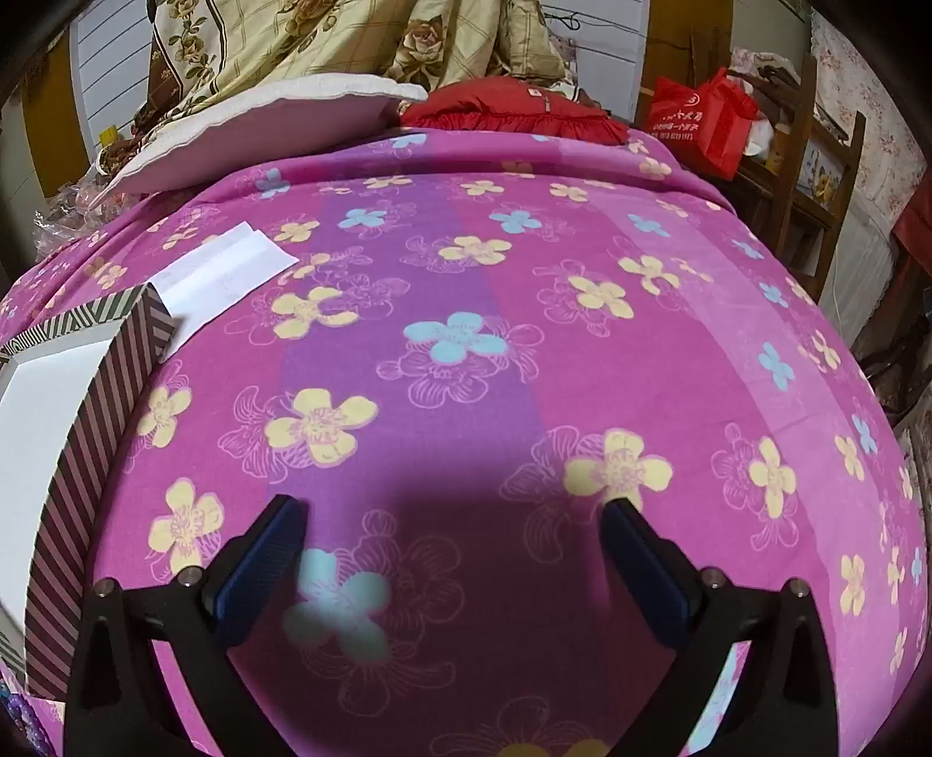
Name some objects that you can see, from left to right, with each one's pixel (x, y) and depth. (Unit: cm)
white paper: [205, 282]; 19.4 cm
red ruffled pillow: [501, 103]; 36.1 cm

